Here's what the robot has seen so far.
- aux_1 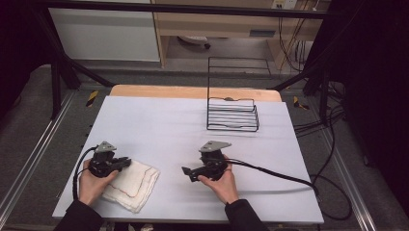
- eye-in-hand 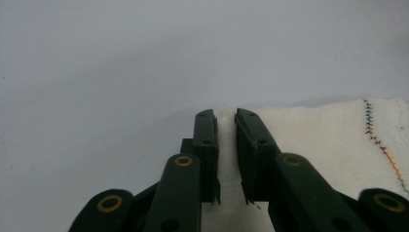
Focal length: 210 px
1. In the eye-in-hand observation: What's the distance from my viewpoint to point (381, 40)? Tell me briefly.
Depth: 174 mm.
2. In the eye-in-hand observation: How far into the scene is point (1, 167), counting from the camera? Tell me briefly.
It's about 99 mm away.
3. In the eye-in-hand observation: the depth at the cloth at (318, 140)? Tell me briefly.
Approximately 103 mm.
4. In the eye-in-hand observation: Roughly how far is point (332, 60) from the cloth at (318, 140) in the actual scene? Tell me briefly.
Looks like 86 mm.
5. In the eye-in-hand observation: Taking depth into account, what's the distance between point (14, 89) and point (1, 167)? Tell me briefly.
That's roughly 45 mm.
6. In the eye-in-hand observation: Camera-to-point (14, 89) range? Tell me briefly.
117 mm or so.
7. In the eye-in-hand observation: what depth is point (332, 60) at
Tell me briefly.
I'd say 158 mm.
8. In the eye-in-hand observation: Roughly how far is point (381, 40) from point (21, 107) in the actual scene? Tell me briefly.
Somewhere around 260 mm.
